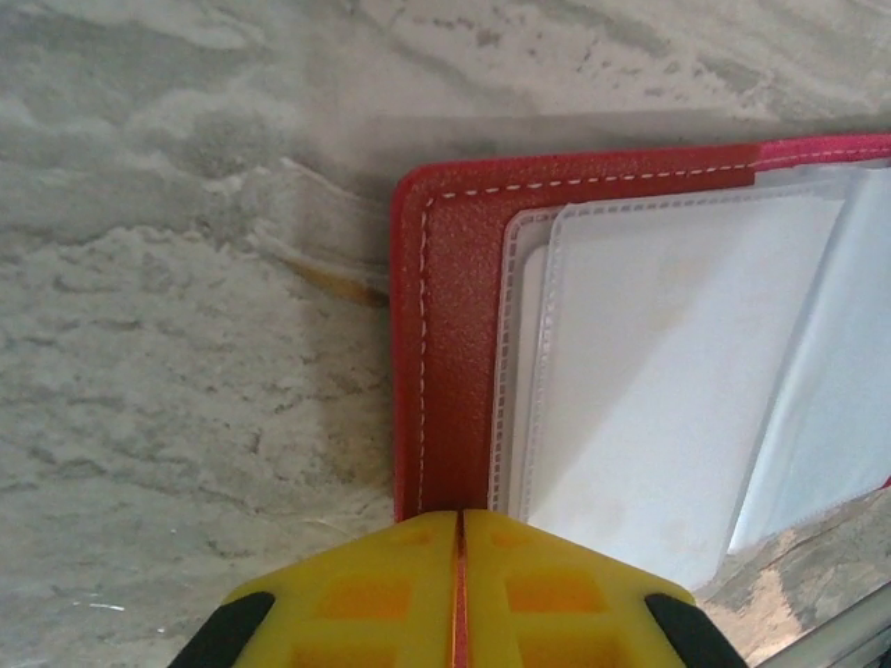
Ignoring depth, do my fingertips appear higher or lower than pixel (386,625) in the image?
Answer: higher
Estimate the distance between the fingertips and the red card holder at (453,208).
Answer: 57 mm
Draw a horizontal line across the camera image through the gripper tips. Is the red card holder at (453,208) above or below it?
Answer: above
